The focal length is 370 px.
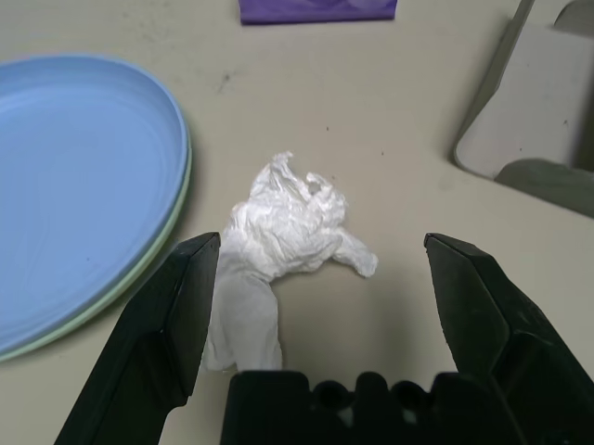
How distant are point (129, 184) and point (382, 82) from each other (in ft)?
0.573

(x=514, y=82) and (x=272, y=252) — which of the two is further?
(x=514, y=82)

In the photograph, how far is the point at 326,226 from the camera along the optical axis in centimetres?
16.4

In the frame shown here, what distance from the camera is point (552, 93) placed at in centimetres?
22.6

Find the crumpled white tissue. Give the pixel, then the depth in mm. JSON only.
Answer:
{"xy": [283, 235], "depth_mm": 156}

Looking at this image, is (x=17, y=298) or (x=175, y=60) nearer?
(x=17, y=298)

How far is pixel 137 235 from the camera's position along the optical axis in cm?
18.3

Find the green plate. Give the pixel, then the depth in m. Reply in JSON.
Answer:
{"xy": [123, 282], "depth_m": 0.165}

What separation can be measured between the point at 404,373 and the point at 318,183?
0.305 ft

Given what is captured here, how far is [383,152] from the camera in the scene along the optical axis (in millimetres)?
217

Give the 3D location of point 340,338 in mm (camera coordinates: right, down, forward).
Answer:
(20, 53, 167)

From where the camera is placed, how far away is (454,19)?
0.273m

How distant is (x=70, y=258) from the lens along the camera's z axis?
0.597 feet

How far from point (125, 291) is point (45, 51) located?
0.234m

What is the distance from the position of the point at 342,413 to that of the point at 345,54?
257 millimetres

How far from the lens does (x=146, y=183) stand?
20.0 cm

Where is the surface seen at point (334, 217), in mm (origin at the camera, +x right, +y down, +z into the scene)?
(17, -3, 164)

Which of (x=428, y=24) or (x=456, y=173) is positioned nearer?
(x=456, y=173)

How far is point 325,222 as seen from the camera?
16.3 cm
